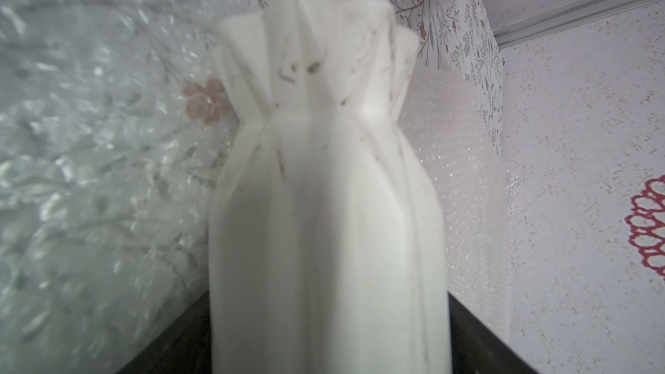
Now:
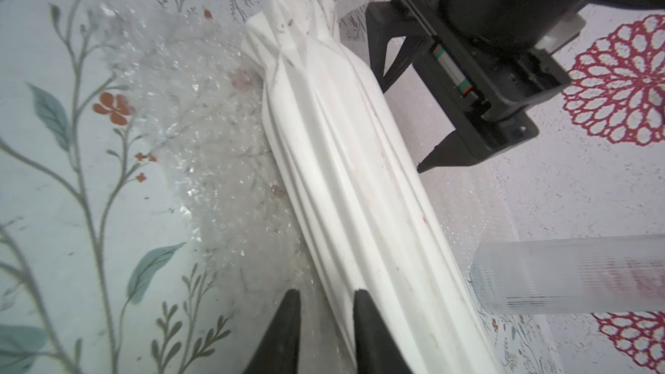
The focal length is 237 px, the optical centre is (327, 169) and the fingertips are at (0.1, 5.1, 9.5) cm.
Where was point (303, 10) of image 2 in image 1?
[351, 51]
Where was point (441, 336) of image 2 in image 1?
out of view
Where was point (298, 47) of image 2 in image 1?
[312, 126]
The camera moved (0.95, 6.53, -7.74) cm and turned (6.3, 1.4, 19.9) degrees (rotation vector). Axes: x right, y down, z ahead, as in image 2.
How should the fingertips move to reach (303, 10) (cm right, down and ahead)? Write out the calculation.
Same point in image 1: (351, 51)
Lens distortion: small, but non-square pixels can throw off triangulation
Depth by eye: about 14.0 cm
Right of the camera: about -1.4 cm
Down from the camera: about -8.8 cm
Offset = (right, down, depth) - fingertips = (-1.4, -8.8, 14.0) - (0.1, 5.1, 9.5) = (-1.5, -13.9, 4.5) cm
Would closing now pinch that exact spot? no
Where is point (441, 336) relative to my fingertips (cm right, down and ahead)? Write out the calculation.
Same point in image 1: out of view, so can't triangulate
Depth by eye: about 11.0 cm
Right of the camera: about 5.3 cm
Down from the camera: about 7.2 cm
Offset = (right, down, depth) - fingertips = (5.3, 7.2, 11.0) - (0.1, 5.1, 9.5) = (5.2, 2.1, 1.5) cm
Would closing now pinch that exact spot? no
